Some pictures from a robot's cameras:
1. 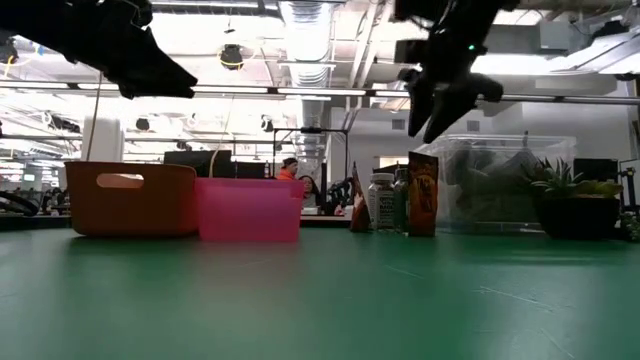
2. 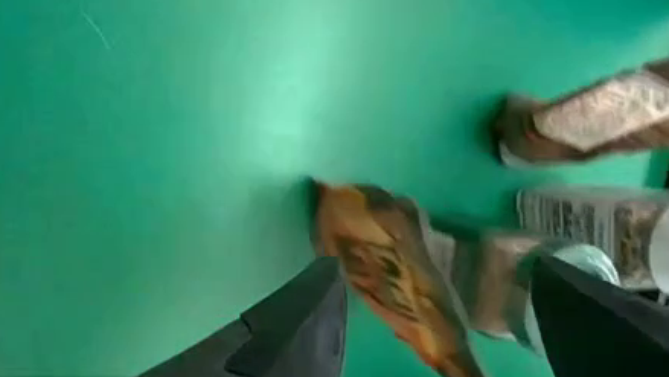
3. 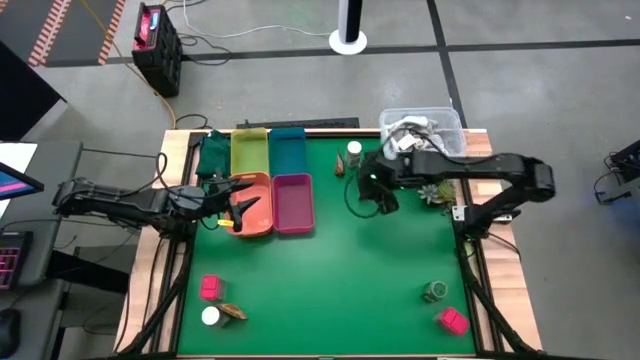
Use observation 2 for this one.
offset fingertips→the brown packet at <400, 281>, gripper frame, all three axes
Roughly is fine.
0 inches to the left, 1 inch down and 2 inches forward.
